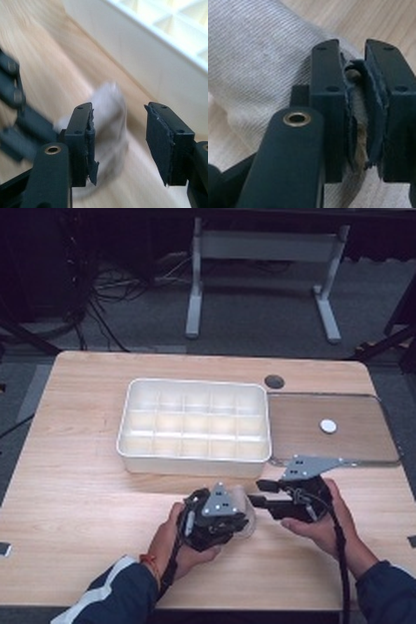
real distance the point at x=403, y=124 to the point at x=415, y=53 ... 3.5 inches
depth of the point at x=403, y=124 ... 2.8 inches
the point at x=415, y=53 z-depth ... 5.8 inches
estimated depth of the point at x=232, y=59 ... 3.4 inches
